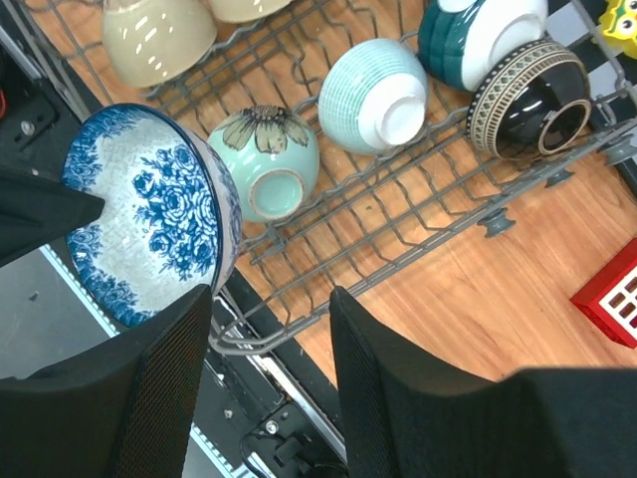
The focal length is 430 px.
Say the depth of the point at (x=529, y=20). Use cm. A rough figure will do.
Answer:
37 cm
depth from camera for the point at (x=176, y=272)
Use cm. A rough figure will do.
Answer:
25 cm
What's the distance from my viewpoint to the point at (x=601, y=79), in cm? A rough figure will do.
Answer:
45 cm
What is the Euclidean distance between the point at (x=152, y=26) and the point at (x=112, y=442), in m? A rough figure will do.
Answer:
0.40 m
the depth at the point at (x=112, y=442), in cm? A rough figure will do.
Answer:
6 cm
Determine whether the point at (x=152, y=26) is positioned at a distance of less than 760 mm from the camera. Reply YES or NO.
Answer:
YES
